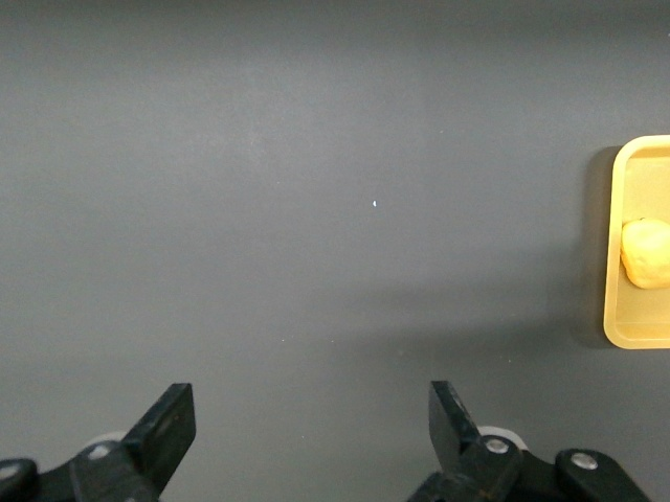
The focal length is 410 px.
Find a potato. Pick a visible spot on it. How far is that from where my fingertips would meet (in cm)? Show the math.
Where the fingertips would meet: at (312, 408), depth ≈ 16.4 cm
Potato: at (647, 254), depth ≈ 47.6 cm
Ahead = object depth - fingertip depth = 47.6 - 16.4 = 31.2 cm
Right of the fingertips ≈ 37.7 cm
Down from the fingertips ≈ -6.3 cm
Distance = sqrt(ahead^2 + right^2 + down^2) = sqrt(31.2^2 + 37.7^2 + (-6.3)^2) = 49.3 cm
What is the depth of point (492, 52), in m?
0.491
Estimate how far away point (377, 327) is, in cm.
54.7
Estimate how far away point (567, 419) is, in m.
0.559
